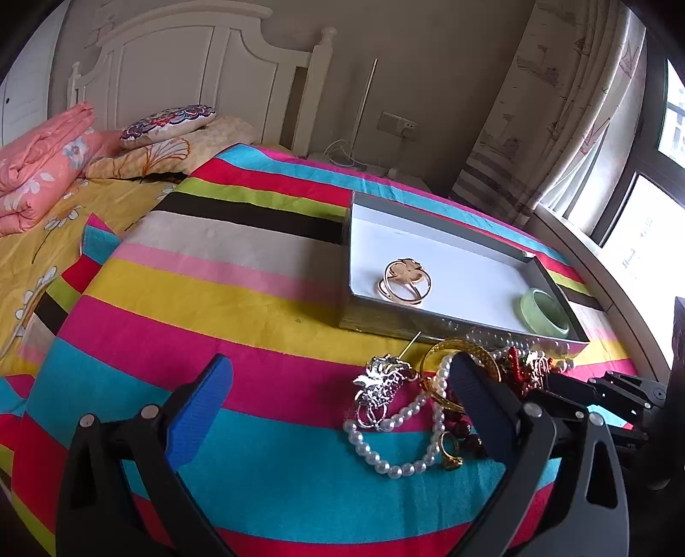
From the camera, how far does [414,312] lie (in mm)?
166

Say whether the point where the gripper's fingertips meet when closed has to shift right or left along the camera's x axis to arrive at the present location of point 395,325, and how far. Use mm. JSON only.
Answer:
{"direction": "right", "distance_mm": 37}

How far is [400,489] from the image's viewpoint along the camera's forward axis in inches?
4.12

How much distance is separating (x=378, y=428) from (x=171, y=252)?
0.205m

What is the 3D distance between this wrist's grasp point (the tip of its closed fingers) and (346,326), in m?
0.048

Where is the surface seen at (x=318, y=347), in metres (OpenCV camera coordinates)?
(-0.015, 0.042, 0.164)

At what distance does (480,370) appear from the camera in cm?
8.9

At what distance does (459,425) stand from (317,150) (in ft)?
3.667

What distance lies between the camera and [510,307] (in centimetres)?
25.0

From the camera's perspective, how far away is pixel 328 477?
0.105 m

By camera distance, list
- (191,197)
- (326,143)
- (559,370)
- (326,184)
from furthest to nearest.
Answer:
(326,143)
(326,184)
(191,197)
(559,370)

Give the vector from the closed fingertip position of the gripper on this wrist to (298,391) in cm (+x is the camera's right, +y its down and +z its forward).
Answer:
(-2.4, 2.7, 0.7)

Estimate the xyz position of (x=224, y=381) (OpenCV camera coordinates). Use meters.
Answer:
(-0.049, 0.043, 0.099)

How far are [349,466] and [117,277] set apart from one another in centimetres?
21.1

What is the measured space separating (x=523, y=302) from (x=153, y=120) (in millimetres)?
1063

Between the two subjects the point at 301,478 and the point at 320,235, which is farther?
the point at 320,235

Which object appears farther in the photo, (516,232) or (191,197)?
(516,232)

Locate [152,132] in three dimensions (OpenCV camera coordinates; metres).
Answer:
(-0.590, -0.466, 0.565)

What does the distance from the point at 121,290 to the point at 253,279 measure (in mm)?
109

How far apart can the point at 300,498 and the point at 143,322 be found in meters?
0.142

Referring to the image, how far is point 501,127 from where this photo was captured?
0.683m

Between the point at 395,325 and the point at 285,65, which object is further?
the point at 285,65

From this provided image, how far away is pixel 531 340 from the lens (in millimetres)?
185

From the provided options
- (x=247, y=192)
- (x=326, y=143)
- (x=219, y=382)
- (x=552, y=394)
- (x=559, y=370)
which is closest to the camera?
(x=219, y=382)

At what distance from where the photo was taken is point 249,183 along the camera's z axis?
0.317 meters

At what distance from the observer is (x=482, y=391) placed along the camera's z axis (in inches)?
3.10

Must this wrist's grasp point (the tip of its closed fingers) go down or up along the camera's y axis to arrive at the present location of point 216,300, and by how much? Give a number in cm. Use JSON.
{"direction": "up", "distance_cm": 2.2}
